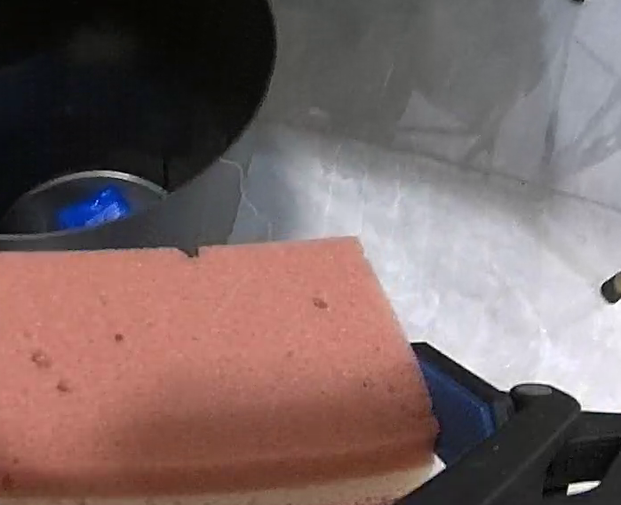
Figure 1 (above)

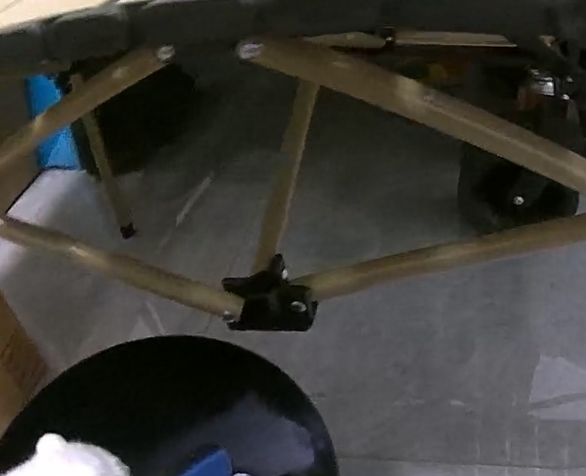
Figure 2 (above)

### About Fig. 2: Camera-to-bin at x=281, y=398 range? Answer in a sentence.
The range from the camera to the bin at x=281, y=398 is 0.329 metres.

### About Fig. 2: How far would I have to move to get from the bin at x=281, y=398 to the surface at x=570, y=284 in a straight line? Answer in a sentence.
The distance of the bin at x=281, y=398 from the surface at x=570, y=284 is about 0.520 metres.

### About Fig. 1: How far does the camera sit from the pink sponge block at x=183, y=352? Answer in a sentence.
The camera is separated from the pink sponge block at x=183, y=352 by 0.126 metres.

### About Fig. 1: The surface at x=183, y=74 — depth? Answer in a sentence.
The distance from the camera to the surface at x=183, y=74 is 0.398 metres.

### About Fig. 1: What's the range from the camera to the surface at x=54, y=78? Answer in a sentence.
From where the picture was taken, the surface at x=54, y=78 is about 0.419 metres away.

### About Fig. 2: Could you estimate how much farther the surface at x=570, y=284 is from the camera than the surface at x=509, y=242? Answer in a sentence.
The additional distance from the camera to the surface at x=570, y=284, beyond the surface at x=509, y=242, is 0.442 metres.

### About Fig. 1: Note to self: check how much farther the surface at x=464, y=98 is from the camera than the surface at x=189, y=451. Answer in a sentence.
The camera's distance to the surface at x=464, y=98 is greater than its distance to the surface at x=189, y=451 by 0.557 metres.

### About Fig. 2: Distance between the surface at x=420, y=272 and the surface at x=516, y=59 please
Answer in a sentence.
From the surface at x=420, y=272 to the surface at x=516, y=59 it is 0.535 metres.

